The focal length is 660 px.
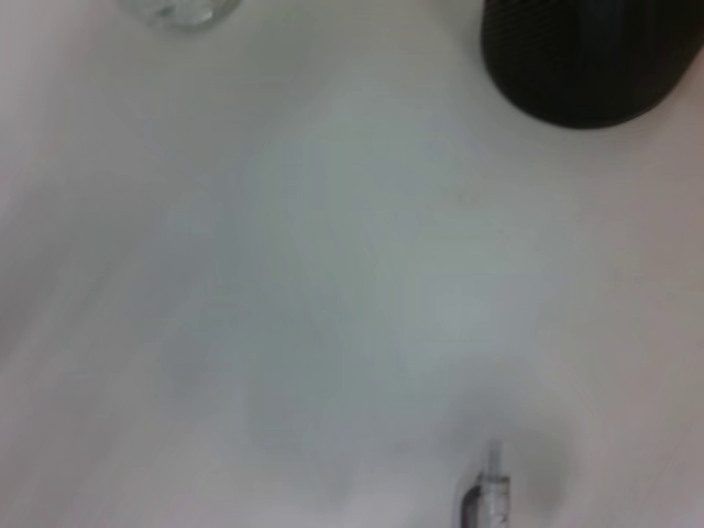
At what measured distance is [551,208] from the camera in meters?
0.247

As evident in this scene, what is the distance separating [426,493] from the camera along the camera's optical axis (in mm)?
231

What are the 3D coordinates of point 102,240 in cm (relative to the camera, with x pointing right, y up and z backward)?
(-10.1, 1.0, -26.5)

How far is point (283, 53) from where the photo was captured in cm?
27.4

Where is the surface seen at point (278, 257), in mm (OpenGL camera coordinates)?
(-31, 3, -255)

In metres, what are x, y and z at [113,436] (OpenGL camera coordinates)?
(-0.090, -0.063, -0.247)

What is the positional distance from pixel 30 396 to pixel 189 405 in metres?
0.062

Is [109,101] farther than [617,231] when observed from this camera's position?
Yes

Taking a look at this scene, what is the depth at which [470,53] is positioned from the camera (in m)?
0.264

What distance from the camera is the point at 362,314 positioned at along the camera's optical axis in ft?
0.809

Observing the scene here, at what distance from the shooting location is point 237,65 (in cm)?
27.5

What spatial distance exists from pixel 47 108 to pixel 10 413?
12.4 cm

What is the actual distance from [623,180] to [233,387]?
0.532ft

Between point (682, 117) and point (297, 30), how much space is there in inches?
6.03

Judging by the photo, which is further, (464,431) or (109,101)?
(109,101)

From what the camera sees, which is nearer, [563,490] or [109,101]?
[563,490]

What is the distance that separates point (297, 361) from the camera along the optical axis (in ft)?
0.805

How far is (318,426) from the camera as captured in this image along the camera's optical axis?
24.0 cm

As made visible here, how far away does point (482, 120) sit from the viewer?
25.8 cm

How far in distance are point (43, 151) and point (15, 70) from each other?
1.62 inches

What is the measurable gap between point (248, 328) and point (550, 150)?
0.132m
